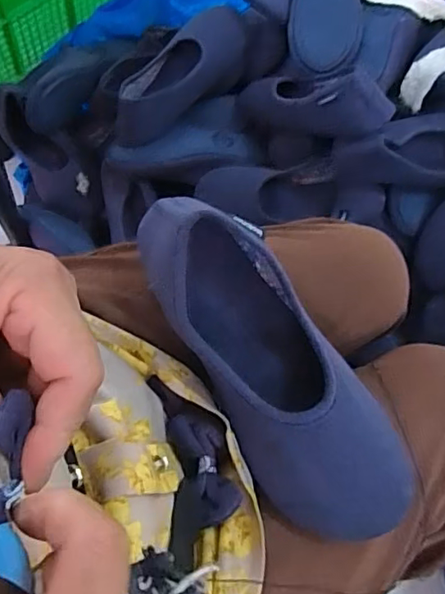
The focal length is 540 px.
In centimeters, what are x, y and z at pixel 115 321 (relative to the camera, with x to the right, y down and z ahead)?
(-8.0, 1.7, 38.8)

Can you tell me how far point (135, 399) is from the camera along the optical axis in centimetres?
35.2

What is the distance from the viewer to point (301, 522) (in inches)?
14.15

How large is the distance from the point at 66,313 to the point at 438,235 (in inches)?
26.77

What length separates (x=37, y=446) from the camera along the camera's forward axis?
19.0cm

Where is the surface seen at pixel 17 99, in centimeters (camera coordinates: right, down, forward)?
(-32.0, -30.7, 78.7)

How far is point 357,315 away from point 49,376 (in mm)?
305

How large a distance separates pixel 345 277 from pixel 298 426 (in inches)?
5.78

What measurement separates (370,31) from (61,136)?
508mm

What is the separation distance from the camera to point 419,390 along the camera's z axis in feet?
1.394

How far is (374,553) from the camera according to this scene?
1.232ft

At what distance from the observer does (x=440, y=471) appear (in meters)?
0.401

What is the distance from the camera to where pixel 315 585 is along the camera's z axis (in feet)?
1.177

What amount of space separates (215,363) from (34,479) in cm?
18.0

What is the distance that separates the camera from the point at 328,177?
0.779 m

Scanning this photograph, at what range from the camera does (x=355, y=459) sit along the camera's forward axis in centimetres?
34.6

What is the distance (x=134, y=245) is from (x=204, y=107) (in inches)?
18.43

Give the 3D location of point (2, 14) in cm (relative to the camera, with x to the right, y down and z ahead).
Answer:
(-39.9, -51.2, 90.0)
